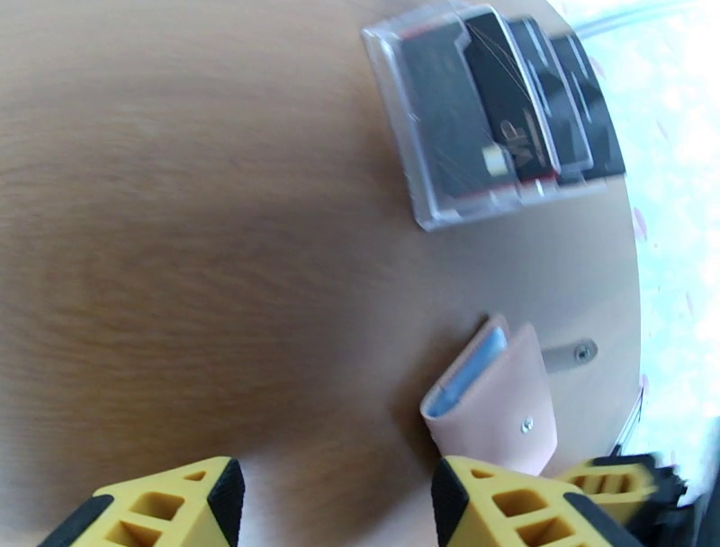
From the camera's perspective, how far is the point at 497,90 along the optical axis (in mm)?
135

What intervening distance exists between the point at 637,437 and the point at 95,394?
868mm

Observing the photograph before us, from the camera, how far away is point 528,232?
22.5 cm

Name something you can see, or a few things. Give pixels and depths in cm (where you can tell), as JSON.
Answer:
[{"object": "clear slotted rack", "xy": [423, 171]}, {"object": "card holder", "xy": [504, 405], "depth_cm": 16.7}]

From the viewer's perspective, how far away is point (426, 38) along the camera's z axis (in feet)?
0.469

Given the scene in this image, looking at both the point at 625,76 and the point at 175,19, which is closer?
the point at 175,19

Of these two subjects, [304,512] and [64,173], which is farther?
[304,512]

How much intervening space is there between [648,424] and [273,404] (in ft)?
2.756

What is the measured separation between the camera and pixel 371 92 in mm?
154

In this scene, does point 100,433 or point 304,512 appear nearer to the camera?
point 100,433

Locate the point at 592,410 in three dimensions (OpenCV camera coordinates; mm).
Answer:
(256, 131, 306)

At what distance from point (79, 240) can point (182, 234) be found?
0.109ft

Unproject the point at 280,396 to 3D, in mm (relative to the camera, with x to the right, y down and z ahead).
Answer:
(-21, 38, 123)

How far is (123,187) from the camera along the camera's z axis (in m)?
0.097

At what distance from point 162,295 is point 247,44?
9.9 cm

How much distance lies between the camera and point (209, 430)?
0.108 m

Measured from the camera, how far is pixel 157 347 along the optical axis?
10.1cm

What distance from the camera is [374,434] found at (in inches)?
5.70
